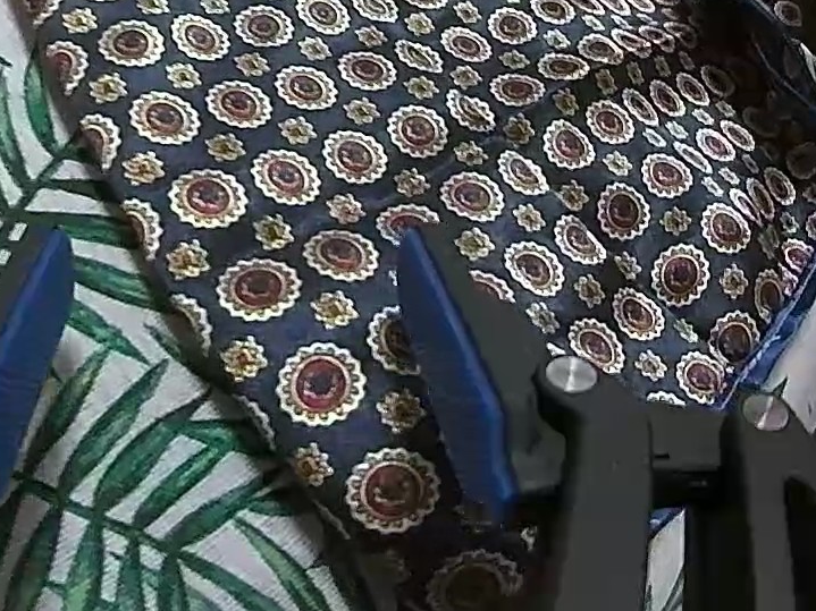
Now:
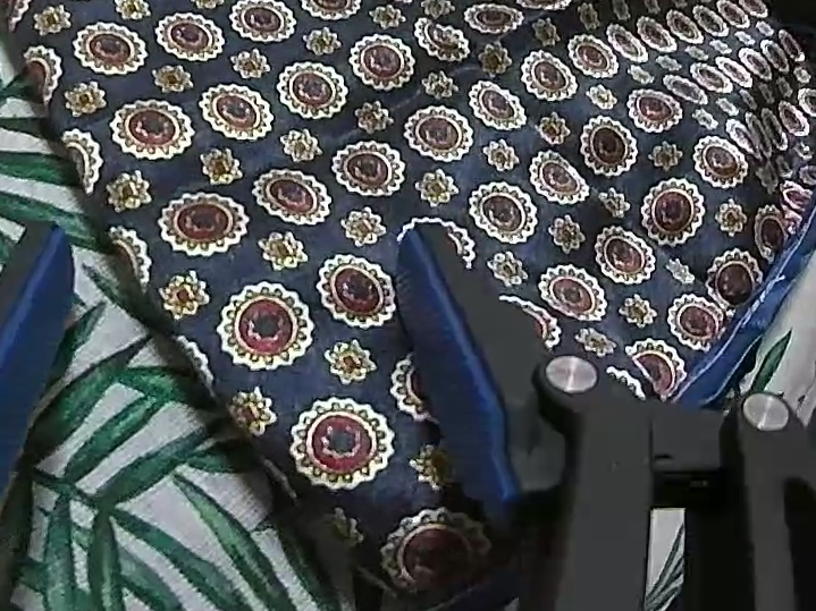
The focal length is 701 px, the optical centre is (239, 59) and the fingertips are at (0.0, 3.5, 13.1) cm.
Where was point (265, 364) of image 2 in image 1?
[320, 420]
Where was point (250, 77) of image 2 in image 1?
[297, 143]
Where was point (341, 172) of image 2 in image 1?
[384, 230]
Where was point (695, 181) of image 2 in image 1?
[701, 247]
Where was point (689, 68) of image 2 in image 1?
[696, 135]
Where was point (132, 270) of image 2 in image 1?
[193, 333]
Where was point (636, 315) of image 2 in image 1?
[649, 369]
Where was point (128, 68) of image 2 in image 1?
[183, 138]
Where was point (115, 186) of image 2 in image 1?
[174, 255]
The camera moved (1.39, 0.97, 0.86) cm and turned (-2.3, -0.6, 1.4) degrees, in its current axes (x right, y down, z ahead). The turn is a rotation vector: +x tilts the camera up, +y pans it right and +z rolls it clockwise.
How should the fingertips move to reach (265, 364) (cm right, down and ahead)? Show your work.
Same point in image 1: (320, 420)
Lens distortion: too large to triangulate
Depth by eye ≈ 11.2 cm
Right of the camera ≈ 0.4 cm
Down from the camera ≈ 5.2 cm
From the fingertips = (right, down, depth) − fingertips = (0.4, 5.2, 11.2) − (0.0, 3.5, 13.1) = (0.4, 1.7, -1.9) cm
Between the fingers? maybe
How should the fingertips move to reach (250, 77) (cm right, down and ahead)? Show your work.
Same point in image 1: (297, 143)
Lens distortion: small
With the camera's turn undone = (297, 143) rotated by (2.3, 0.6, -1.4) degrees = (306, 113)
Parallax in x = 306 − 250 = 56 px
Pixels from centre = 306 − 239 = 67 px
Depth = (focal length × move right − pixels from centre × move ahead) ÷ parallax = (701 × 1.39 − 67 × 0.86) ÷ 56 = (974.39 − 57.62) ÷ 56 = 916.77 ÷ 56 = 16.4 cm
Right of the camera = (x − centre x) × depth ÷ focal length = (250 − 239) × 16.4 ÷ 701 = 0.3 cm
Down from the camera = (y − centre y) × depth ÷ focal length = (77 − 59) × 16.4 ÷ 701 = 0.4 cm
From the fingertips = (right, down, depth) − fingertips = (0.3, 0.4, 16.4) − (0.0, 3.5, 13.1) = (0.3, -3.1, 3.3) cm
Between the fingers? no
